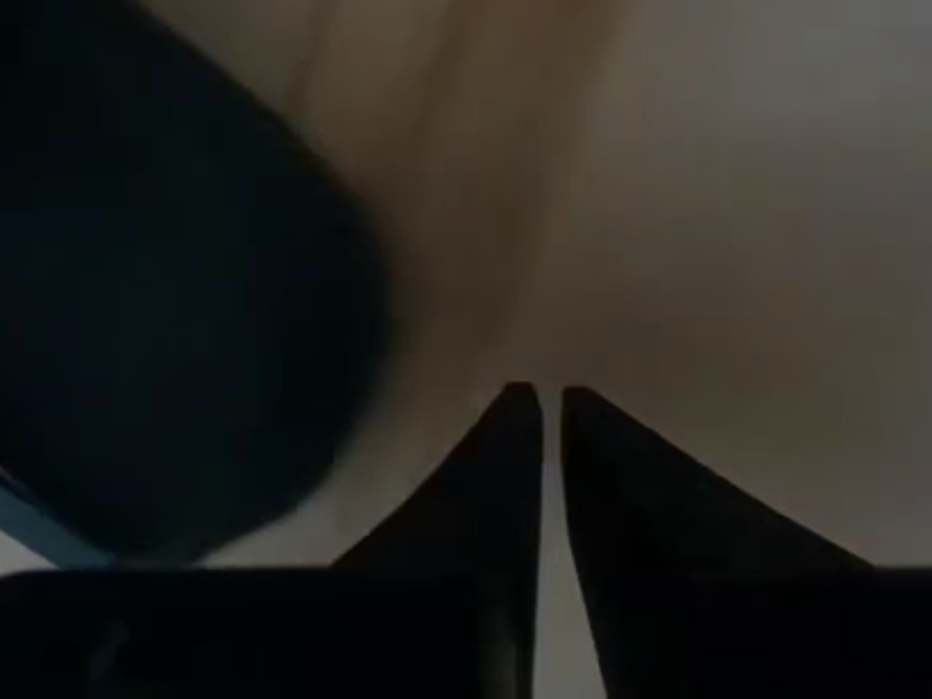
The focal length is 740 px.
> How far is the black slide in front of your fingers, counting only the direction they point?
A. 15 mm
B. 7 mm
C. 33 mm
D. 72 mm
C.
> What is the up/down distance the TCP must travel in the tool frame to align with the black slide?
Up: 19 mm.
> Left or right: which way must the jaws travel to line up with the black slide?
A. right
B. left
B.
